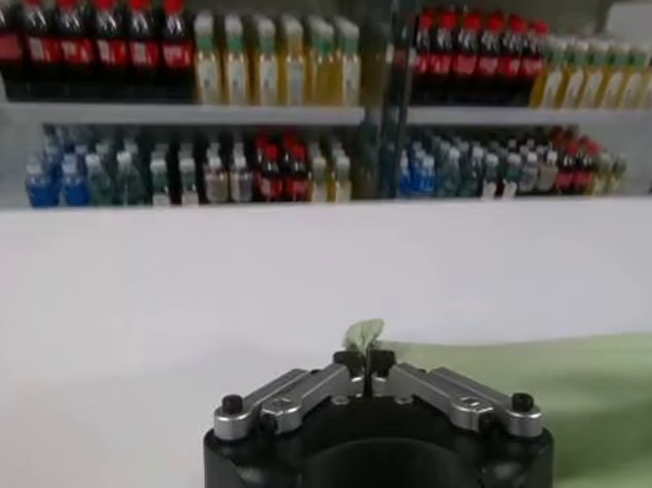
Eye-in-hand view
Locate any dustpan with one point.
I can't see the dustpan here.
